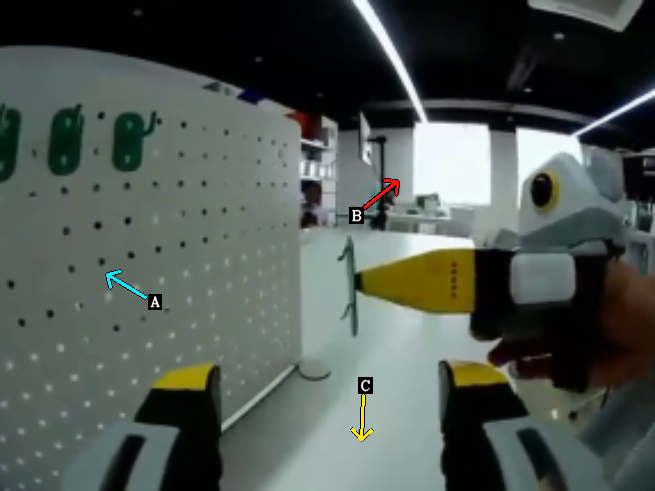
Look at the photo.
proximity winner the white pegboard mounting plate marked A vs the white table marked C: the white pegboard mounting plate
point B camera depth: 5175 mm
